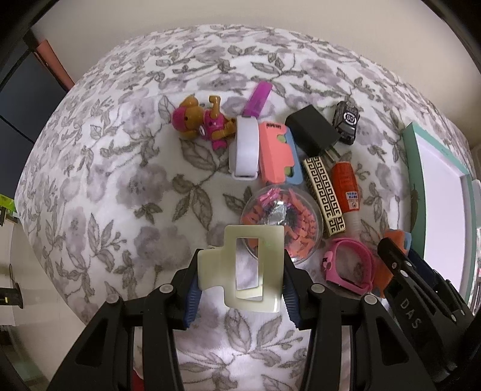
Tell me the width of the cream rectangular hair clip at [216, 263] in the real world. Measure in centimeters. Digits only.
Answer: 4.6
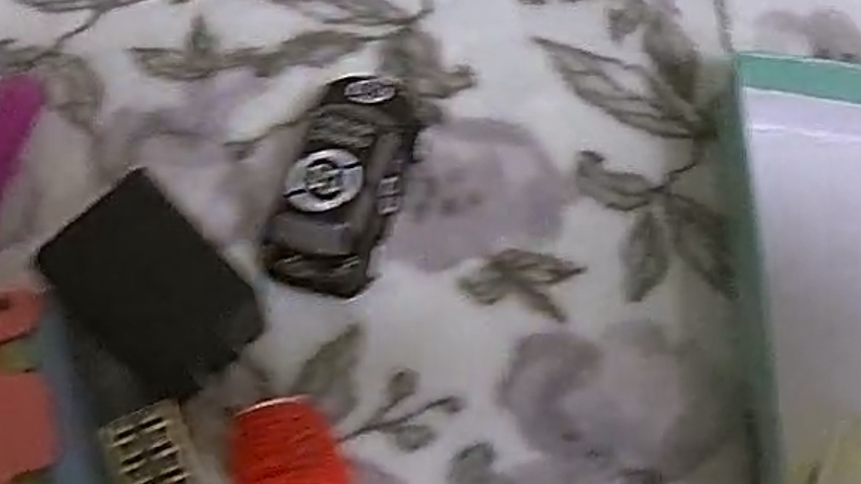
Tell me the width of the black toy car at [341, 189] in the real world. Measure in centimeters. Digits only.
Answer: 3.3
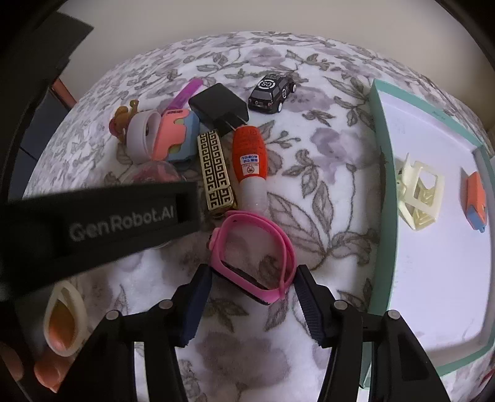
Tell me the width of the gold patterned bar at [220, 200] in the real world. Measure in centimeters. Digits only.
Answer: 1.9
